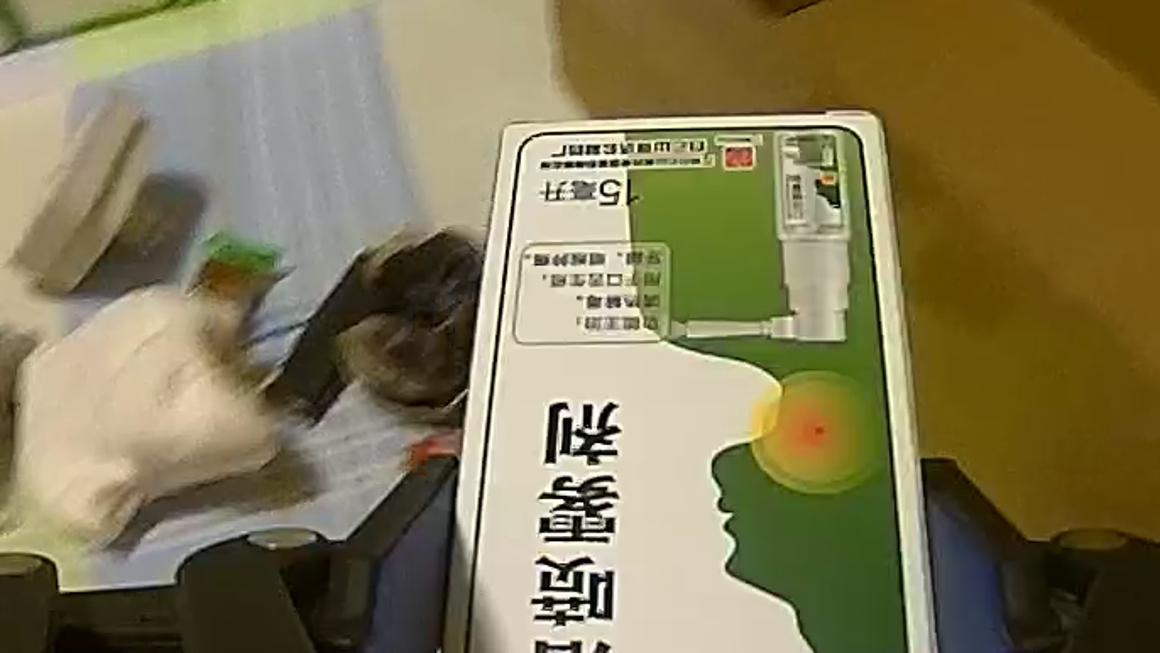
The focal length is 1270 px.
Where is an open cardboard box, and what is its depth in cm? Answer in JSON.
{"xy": [998, 70], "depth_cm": 52.6}
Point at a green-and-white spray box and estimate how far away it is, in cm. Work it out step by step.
Position in the image: (694, 459)
Endpoints: (461, 472), (919, 475)
Size in the image = sqrt((919 - 461)^2 + (475 - 472)^2) = 458 px
Actual size ≈ 5.3 cm
Depth = focal length * actual size / size in the image = 1270 * 5.3 / 458 = 14.7 cm
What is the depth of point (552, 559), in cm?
13.5
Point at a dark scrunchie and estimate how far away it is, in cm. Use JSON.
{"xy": [406, 323], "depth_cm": 39.6}
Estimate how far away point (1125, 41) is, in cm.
51.5
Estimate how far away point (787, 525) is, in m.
0.137
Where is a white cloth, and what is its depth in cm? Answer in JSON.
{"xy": [144, 408], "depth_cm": 34.6}
